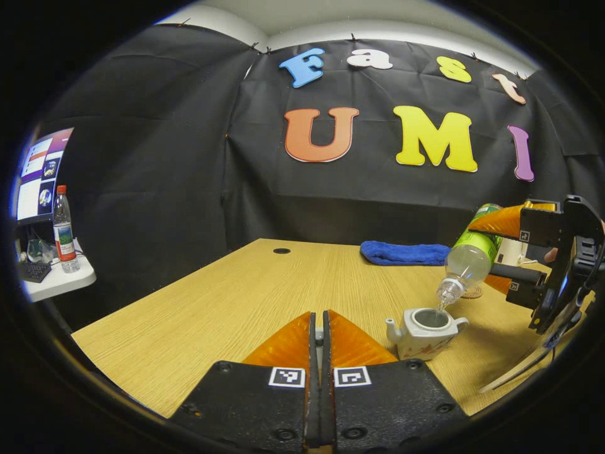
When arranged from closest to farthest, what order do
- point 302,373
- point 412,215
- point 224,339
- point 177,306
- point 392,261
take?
point 302,373, point 224,339, point 177,306, point 392,261, point 412,215

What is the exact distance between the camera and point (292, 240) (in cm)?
74.1

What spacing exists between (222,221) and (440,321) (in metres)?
0.805

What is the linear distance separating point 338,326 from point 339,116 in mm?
791

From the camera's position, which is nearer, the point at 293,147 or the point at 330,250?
the point at 330,250

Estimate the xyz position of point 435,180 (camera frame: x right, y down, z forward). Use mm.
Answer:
(447, -185, 551)

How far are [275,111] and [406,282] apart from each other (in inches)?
34.05

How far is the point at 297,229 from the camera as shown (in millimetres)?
722

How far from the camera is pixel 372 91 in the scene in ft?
1.984

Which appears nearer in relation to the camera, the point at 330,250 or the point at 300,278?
the point at 300,278

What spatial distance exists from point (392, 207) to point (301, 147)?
415 mm

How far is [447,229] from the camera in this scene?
0.555 m

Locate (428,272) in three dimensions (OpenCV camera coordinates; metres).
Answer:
(0.291, 0.121, 0.384)

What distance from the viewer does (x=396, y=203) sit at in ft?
1.968

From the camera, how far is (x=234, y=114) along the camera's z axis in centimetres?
75.2

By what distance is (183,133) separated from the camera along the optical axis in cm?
58.5

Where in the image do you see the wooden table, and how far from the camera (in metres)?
[241, 302], 0.262 metres

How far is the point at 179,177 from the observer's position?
61.5cm

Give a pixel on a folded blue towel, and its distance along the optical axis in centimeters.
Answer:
(404, 253), 48.1 centimeters

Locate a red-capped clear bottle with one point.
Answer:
[63,231]

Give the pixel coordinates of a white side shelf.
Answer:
[57,284]
